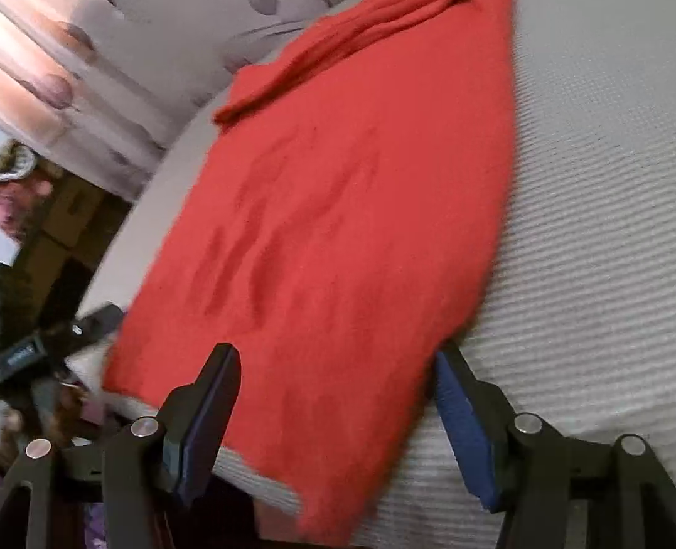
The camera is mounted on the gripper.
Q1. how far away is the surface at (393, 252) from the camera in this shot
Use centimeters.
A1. It's about 15.3 centimetres away.

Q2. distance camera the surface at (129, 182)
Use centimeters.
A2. Looks like 110.8 centimetres.

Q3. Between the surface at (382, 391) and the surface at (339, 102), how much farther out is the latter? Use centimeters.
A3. The surface at (339, 102) is farther by 15.1 centimetres.

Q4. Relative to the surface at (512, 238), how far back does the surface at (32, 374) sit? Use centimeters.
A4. Roughly 10.9 centimetres farther from the camera.

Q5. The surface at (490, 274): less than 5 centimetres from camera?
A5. No

